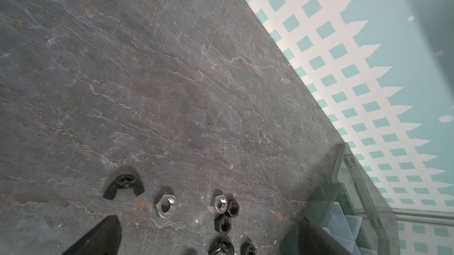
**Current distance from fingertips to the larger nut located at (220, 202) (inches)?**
roughly 6.5 inches

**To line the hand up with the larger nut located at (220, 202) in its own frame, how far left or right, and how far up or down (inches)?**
right 0.8 inches, down 4.5 inches

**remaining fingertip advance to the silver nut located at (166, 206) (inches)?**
roughly 3.5 inches

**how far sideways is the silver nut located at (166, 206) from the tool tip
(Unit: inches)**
left 1.8 inches

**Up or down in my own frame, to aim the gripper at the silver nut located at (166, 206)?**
down

